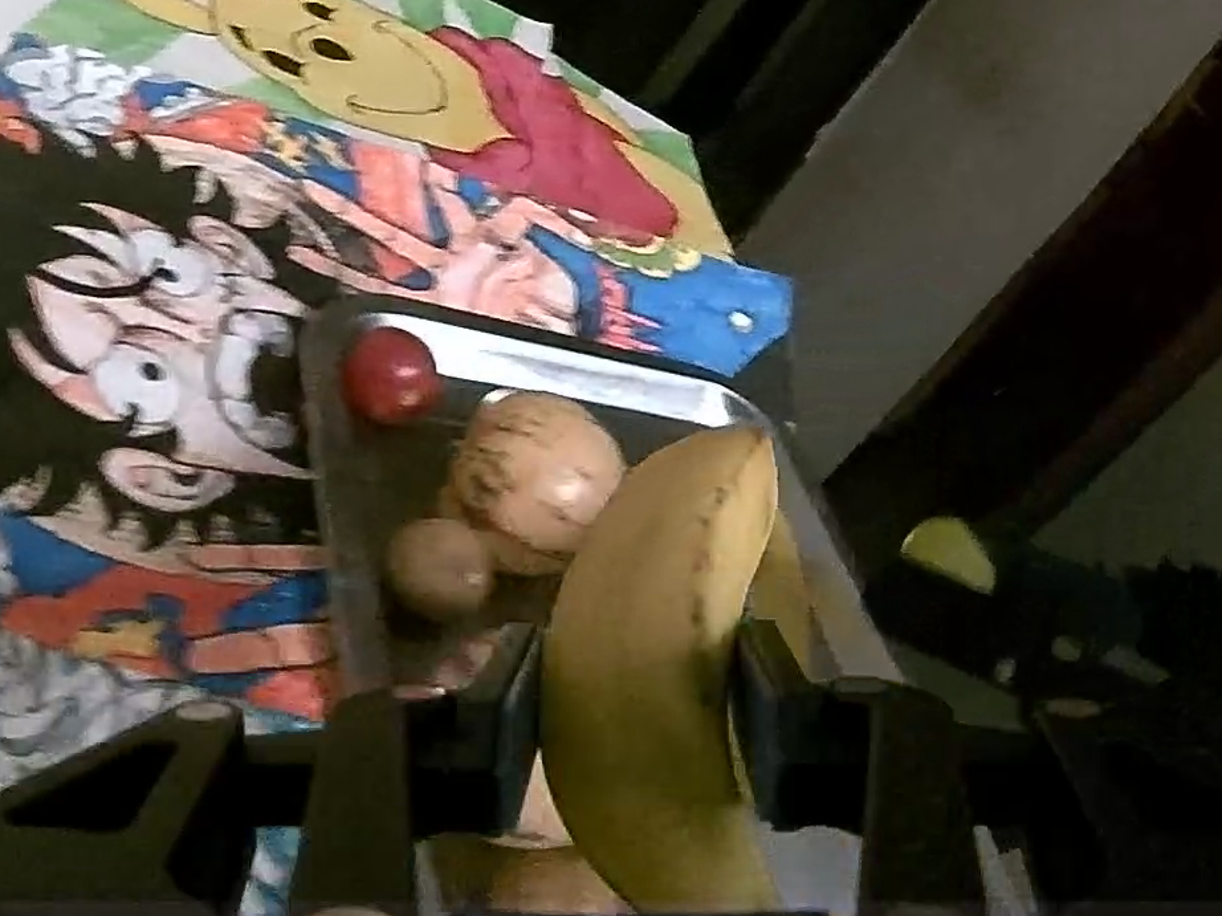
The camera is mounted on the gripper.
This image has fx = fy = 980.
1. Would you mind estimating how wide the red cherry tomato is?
approximately 31 mm
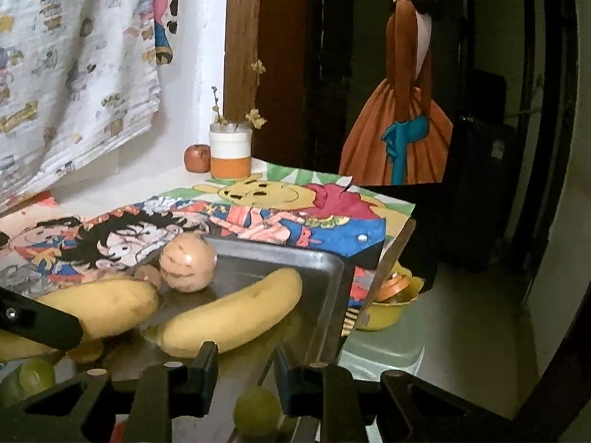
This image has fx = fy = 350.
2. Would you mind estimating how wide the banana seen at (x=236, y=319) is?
approximately 37 mm
